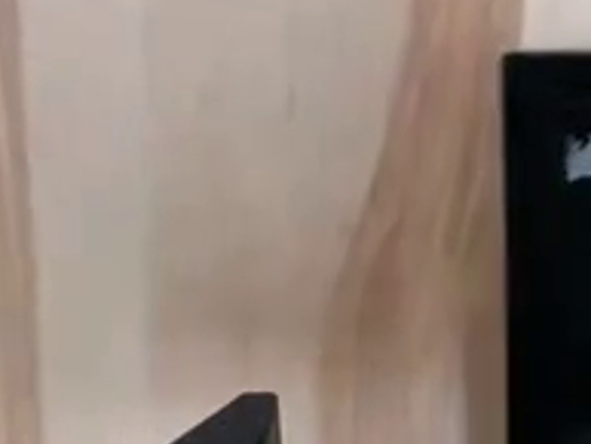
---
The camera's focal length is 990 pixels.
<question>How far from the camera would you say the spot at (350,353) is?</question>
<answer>Roughly 4.8 in from the viewpoint.</answer>
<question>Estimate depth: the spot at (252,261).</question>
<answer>4.7 in or so.</answer>
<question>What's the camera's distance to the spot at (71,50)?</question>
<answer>Close to 4.7 in.</answer>
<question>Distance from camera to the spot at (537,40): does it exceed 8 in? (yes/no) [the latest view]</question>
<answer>No</answer>
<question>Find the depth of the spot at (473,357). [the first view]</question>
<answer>Estimated at 4.7 in.</answer>
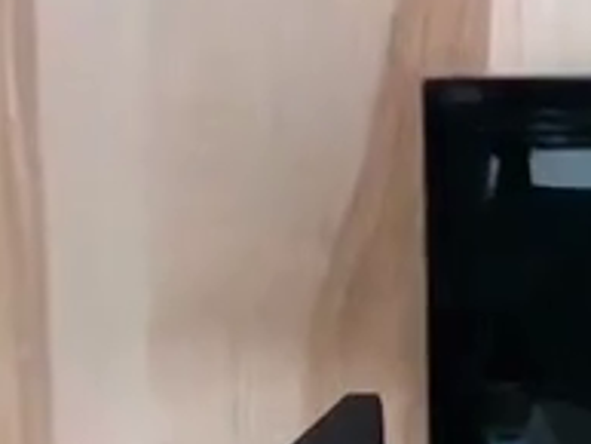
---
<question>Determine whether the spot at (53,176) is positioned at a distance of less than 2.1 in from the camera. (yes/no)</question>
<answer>No</answer>
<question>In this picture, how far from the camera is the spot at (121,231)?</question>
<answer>Close to 5.3 in.</answer>
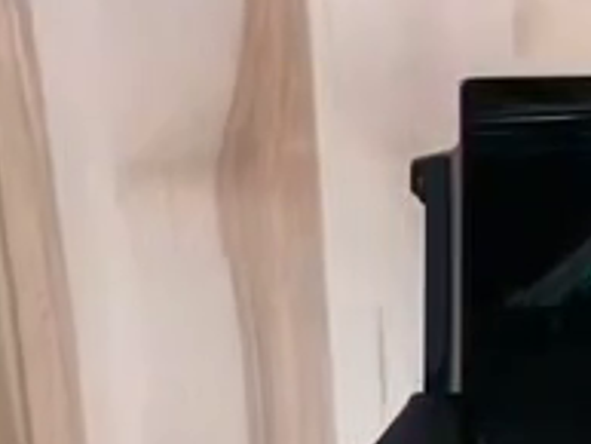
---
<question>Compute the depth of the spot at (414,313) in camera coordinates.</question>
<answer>8.8 in.</answer>
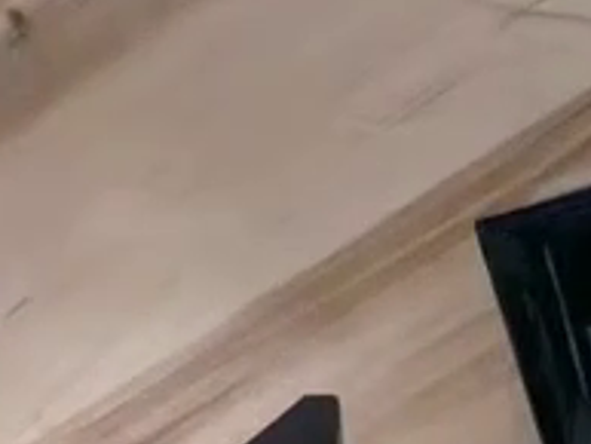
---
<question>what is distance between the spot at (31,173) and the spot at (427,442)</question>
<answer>Looks like 2.4 in.</answer>
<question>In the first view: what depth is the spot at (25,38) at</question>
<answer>Looks like 4.7 in.</answer>
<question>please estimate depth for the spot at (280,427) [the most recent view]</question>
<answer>Roughly 3.7 in from the viewpoint.</answer>
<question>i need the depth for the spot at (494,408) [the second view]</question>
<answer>4.7 in or so.</answer>
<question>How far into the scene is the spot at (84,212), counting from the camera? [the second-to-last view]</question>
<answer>Maybe 8.8 in.</answer>
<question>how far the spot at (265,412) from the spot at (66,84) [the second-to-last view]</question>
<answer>roughly 3.3 in</answer>
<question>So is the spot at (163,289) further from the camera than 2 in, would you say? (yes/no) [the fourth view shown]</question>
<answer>Yes</answer>
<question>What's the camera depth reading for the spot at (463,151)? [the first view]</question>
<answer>Estimated at 4.6 in.</answer>
